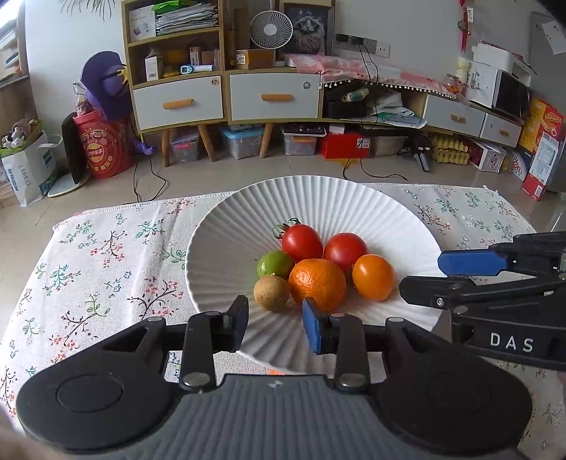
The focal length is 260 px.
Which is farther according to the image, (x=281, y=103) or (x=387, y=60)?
(x=387, y=60)

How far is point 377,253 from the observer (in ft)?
0.752

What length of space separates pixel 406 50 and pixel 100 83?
1.512 m

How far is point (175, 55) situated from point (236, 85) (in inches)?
12.97

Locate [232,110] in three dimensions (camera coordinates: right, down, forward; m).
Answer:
(-0.168, -0.521, 0.949)

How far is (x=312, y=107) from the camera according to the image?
3.214 ft

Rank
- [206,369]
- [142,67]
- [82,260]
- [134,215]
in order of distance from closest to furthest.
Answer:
1. [206,369]
2. [82,260]
3. [134,215]
4. [142,67]

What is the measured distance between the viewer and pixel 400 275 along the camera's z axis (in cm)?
20.3

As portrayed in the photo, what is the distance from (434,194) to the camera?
341 mm

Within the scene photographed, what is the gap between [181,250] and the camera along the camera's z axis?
0.259 meters

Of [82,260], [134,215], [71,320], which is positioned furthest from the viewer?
[134,215]

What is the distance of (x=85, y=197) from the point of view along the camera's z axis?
944 mm

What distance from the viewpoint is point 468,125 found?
41.32 inches

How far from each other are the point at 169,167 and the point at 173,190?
21.3 cm

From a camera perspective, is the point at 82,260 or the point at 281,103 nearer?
the point at 82,260

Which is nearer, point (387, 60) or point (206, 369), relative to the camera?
point (206, 369)

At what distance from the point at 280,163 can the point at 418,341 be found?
42.94 inches

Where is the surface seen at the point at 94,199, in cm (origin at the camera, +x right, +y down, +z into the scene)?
(-77.4, -18.4, 93.1)

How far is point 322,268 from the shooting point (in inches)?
7.17

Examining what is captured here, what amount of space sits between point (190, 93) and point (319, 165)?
0.617 metres

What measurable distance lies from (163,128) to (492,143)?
1.856 metres

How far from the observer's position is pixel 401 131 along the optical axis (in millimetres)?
1109

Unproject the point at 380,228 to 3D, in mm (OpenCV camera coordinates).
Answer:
(102, -13, 241)
